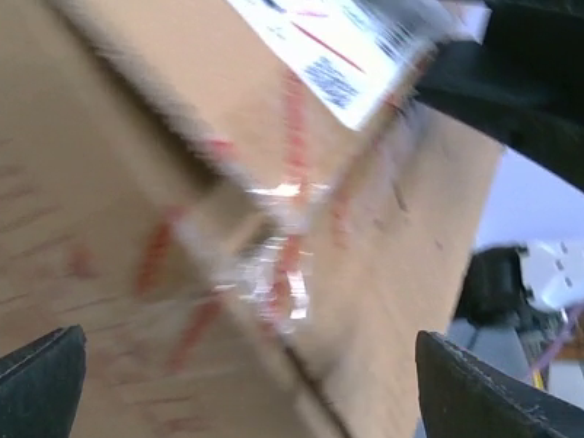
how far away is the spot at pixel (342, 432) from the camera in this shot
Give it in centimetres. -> 16.5 cm
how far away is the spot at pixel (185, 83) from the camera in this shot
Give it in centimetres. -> 13.7 cm
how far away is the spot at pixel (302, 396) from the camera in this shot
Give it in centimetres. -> 15.6 cm
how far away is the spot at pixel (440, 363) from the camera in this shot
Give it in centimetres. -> 12.3 cm
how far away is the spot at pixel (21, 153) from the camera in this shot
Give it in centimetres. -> 14.5 cm
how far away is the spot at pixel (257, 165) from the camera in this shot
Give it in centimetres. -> 14.2 cm
